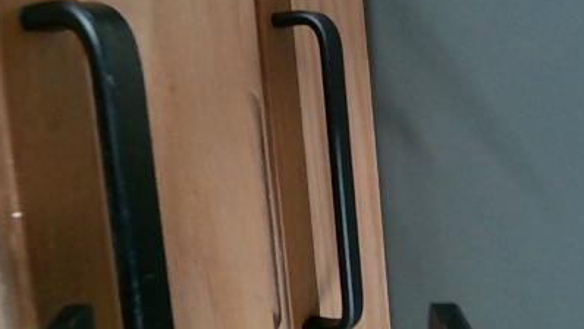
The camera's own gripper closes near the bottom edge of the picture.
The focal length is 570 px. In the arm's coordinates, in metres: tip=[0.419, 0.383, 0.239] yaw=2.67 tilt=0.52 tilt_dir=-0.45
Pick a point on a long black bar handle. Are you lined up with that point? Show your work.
Long black bar handle: pixel (106, 38)
Going straight down, the gripper lands at: (472, 148)
Gap right in the image ≈ -0.033 m
Gap up in the image ≈ 0.075 m
Image right, in the arm's axes = (cos(yaw), sin(yaw)) = (cos(2.67), sin(2.67)) = (-0.891, 0.454)
Image up, in the arm's axes = (-sin(yaw), cos(yaw)) = (-0.454, -0.891)
Move = gap right × image right + gap up × image up = -0.033 × (-0.891, 0.454) + 0.075 × (-0.454, -0.891) = (-0.005, -0.082) m
New position = tip + move = (0.419, 0.383) + (-0.005, -0.082) = (0.414, 0.301) m
Length of the move = √((-0.005)² + (-0.082)²) = 0.082 m
Lined up (within 0.02 m)? 0.082 ≥ 0.02, so no
